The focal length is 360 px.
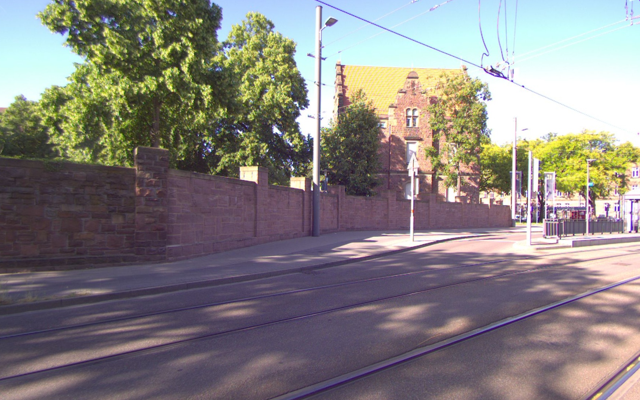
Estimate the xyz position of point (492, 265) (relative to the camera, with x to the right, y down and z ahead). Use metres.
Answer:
(4.88, 1.77, 10.10)

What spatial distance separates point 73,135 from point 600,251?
2116cm

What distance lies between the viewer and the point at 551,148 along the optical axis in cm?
5079

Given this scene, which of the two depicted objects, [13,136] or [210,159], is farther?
[13,136]

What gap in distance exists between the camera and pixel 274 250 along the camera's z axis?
1131cm

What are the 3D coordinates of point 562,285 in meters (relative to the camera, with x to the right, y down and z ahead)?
(5.01, 1.71, 7.40)

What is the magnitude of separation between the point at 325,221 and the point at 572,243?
12.0 meters

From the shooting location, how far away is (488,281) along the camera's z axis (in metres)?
7.81

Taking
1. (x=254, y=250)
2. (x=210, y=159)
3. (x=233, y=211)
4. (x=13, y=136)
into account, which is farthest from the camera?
(x=13, y=136)

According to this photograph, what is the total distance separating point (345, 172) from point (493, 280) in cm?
1886

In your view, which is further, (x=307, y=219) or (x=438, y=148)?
(x=438, y=148)

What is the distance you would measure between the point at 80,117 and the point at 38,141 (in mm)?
58344

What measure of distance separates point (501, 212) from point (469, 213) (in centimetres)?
640

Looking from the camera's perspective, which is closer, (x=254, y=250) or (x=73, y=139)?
(x=254, y=250)

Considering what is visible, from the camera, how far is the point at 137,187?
28.5 ft

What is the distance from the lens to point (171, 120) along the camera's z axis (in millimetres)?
20114

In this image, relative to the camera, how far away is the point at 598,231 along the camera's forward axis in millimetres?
22690

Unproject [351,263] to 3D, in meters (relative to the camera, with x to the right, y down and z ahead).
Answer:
(0.87, 1.71, 9.97)

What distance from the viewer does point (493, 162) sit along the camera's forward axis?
195 ft

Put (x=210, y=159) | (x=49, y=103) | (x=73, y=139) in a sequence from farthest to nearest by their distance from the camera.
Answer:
(x=210, y=159)
(x=49, y=103)
(x=73, y=139)

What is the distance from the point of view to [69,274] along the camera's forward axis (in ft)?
23.7

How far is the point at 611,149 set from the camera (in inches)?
1911

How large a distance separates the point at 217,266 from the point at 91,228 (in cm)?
301
